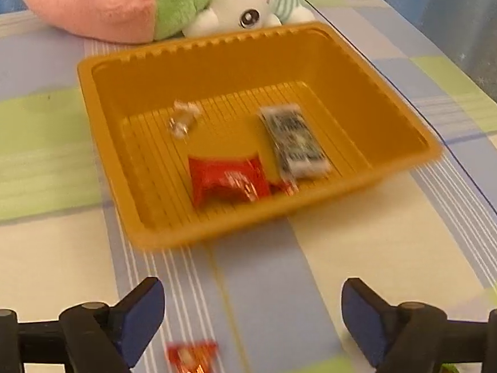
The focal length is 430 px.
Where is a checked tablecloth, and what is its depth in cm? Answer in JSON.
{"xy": [8, 163], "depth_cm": 36.2}
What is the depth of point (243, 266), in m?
0.326
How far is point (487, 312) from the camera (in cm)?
32.2
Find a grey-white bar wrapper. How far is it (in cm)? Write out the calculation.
Pixel: (294, 141)
Edges: (273, 149), (313, 135)
Apparent span = sqrt((313 - 273)^2 + (149 - 135)^2) = 42 px
Actual span: about 4.1 cm
Depth = focal length * actual span / apparent span = 430 * 4.1 / 42 = 42.0 cm
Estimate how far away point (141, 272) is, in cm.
31.2
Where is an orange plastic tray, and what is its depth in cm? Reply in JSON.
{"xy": [385, 89], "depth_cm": 39.7}
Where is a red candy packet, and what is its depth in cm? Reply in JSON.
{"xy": [197, 372], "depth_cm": 25.0}
